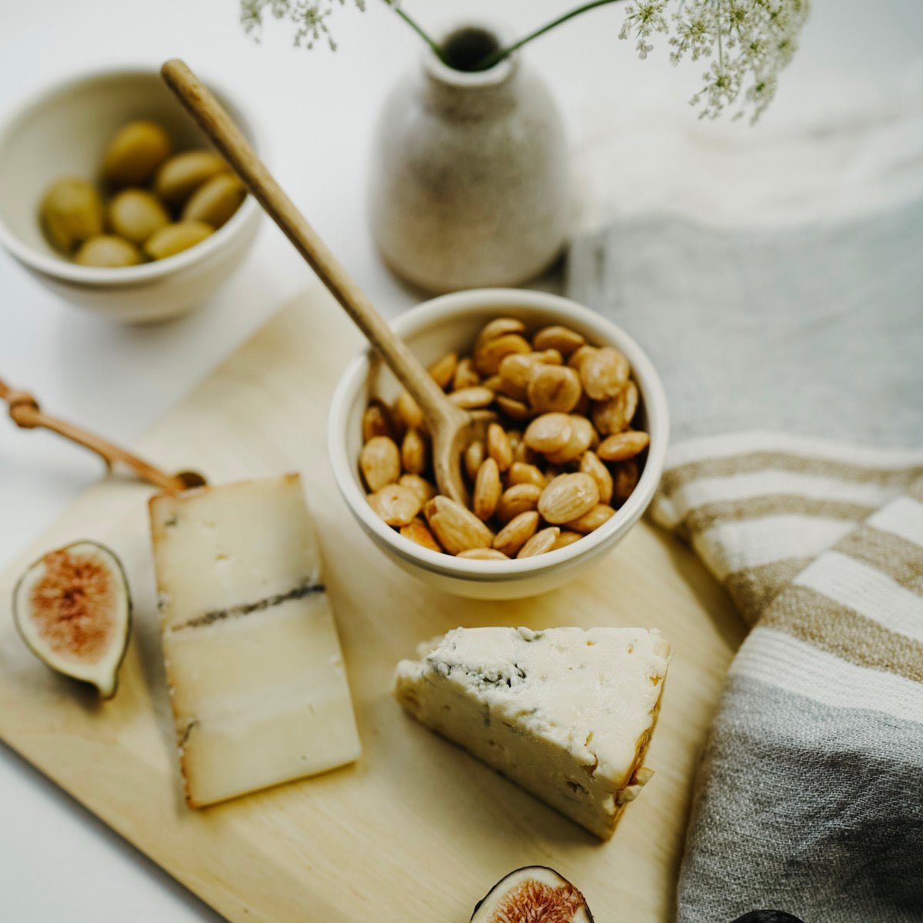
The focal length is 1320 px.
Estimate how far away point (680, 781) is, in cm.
45.4
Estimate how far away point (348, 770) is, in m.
0.458
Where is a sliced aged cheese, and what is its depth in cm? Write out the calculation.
Position in the image: (248, 641)
Edges: (228, 485), (269, 784)
Span in pixels = √((269 - 228)² + (784 - 485)²) = 302 px
Actual span ≈ 10.7 cm
Depth = focal length · actual span / span in pixels = 1320 · 10.7 / 302 = 46.8 cm
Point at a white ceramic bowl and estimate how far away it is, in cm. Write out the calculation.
Position in the image: (458, 336)
Edges: (430, 303), (558, 585)
Span in pixels = √((558 - 430)² + (585 - 303)²) = 310 px
Actual span ≈ 10.7 cm
Depth = focal length · actual span / span in pixels = 1320 · 10.7 / 310 = 45.6 cm
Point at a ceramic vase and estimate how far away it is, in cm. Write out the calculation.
Position in the image: (469, 172)
Edges: (465, 287), (474, 27)
Span in pixels = √((474 - 465)² + (287 - 27)²) = 260 px
Actual span ≈ 10.0 cm
Depth = focal length · actual span / span in pixels = 1320 · 10.0 / 260 = 50.8 cm
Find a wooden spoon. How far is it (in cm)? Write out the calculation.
Position in the image: (338, 281)
Edges: (171, 63), (463, 502)
Span in pixels = √((463 - 171)² + (502 - 63)²) = 527 px
Actual span ≈ 18.1 cm
Depth = focal length · actual span / span in pixels = 1320 · 18.1 / 527 = 45.3 cm
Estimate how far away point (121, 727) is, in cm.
46.6
